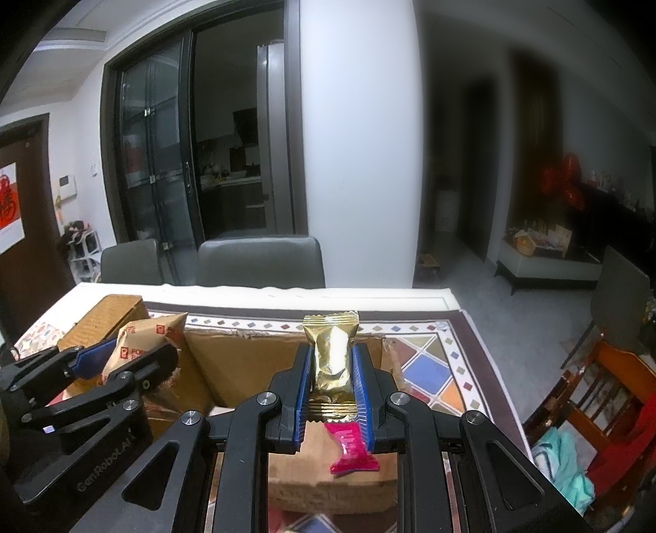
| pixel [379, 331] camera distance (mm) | 468 |
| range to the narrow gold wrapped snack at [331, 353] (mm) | 116 |
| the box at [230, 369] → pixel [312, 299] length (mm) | 322 |
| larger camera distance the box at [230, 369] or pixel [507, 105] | pixel [507, 105] |
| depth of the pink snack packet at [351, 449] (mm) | 231 |
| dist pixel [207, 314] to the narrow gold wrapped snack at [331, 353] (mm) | 504 |
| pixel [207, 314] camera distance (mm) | 530 |
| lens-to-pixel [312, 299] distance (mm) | 575 |
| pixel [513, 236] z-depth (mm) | 1745 |
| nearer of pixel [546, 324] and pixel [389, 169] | pixel [389, 169] |
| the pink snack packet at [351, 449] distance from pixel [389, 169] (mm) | 1202 |
